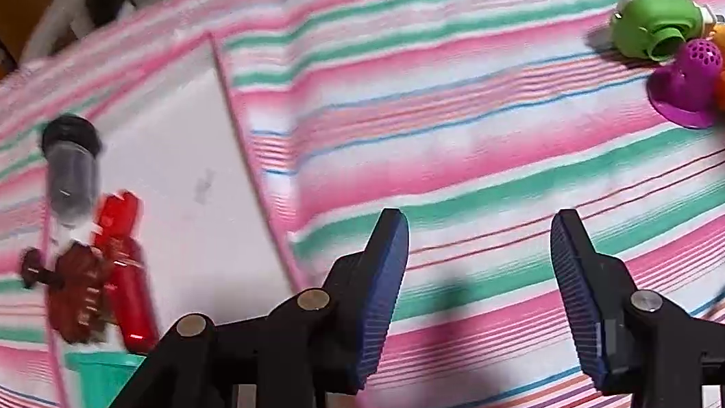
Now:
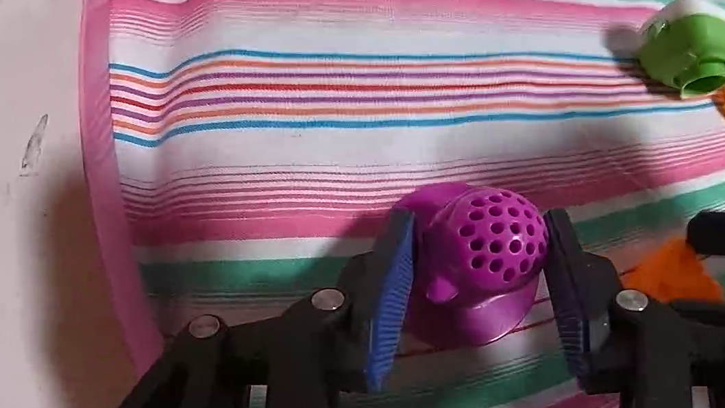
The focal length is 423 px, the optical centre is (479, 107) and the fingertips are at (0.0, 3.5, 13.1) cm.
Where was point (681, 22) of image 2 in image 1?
[627, 8]
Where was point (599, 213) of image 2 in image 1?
[594, 154]
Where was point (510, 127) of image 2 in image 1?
[518, 112]
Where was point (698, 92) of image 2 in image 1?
[665, 55]
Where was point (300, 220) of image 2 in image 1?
[394, 191]
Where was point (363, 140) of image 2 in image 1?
[424, 140]
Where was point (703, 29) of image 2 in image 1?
[646, 7]
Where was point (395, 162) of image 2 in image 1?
[446, 148]
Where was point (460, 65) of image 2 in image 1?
[480, 83]
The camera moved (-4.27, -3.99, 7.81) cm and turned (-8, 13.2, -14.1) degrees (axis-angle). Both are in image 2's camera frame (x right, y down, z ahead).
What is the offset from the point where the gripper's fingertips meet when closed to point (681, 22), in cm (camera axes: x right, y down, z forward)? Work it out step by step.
In image 1: (627, 8)
Lens distortion: large, but it mostly cancels out here
Without the rotation = (627, 8) rotated by (8, -13.2, 14.1) degrees = (554, -21)
Shift in x = 554 - 681 = -127 px
Pixels from centre = 554 - 479 = 75 px
Depth = (focal length * move right - pixels from centre * move ahead) / shift = (423 * (-4.27) - 75 * 7.81) / (-127) = (-1806.21 - 585.75) / (-127) = -2391.96 / (-127) = 18.8 cm
Right of the camera ≈ 9.9 cm
Down from the camera ≈ -4.2 cm
From the fingertips = (right, down, depth) - fingertips = (9.9, -4.2, 18.8) - (0.0, 3.5, 13.1) = (9.9, -7.7, 5.7) cm
Between the fingers? no
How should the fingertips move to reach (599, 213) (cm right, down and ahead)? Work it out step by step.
In image 1: (594, 154)
Lens distortion: small
Without the rotation = (594, 154) rotated by (8, -13.2, 14.1) degrees = (487, 108)
Shift in x = 487 - 599 = -112 px
Pixels from centre = 487 - 479 = 8 px
Depth = (focal length * move right - pixels from centre * move ahead) / shift = (423 * (-4.27) - 8 * 7.81) / (-112) = (-1806.21 - 62.48) / (-112) = -1868.69 / (-112) = 16.7 cm
Right of the camera ≈ 5.0 cm
Down from the camera ≈ 4.4 cm
From the fingertips = (right, down, depth) - fingertips = (5.0, 4.4, 16.7) - (0.0, 3.5, 13.1) = (5.0, 0.9, 3.6) cm
Between the fingers? no
